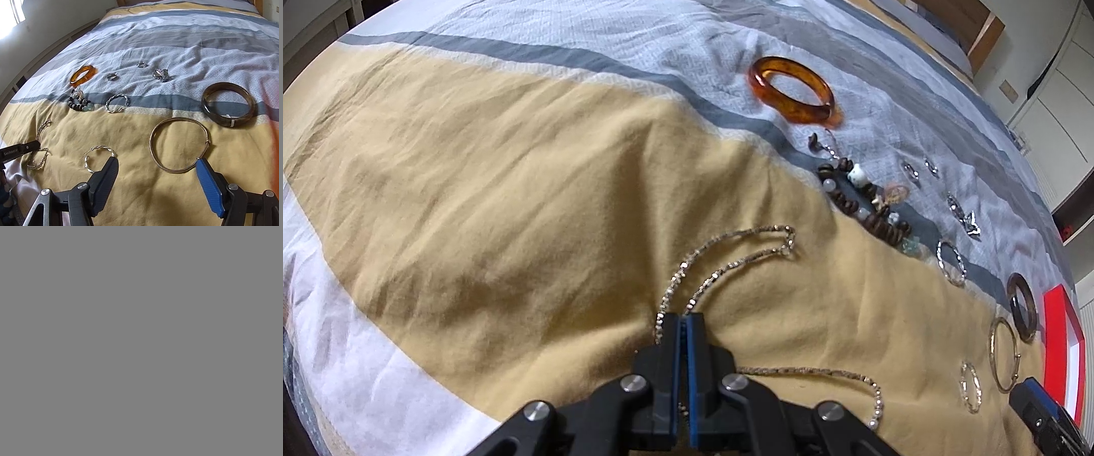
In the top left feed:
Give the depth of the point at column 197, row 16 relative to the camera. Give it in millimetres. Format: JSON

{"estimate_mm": 566}

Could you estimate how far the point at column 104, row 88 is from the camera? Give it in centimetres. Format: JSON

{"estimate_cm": 24.9}

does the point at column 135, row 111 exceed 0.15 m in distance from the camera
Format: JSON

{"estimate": true}

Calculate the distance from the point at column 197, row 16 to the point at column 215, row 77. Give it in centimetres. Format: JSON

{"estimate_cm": 63.7}

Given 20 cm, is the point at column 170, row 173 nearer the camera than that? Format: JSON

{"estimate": true}

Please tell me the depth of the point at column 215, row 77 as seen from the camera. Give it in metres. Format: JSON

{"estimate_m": 0.193}

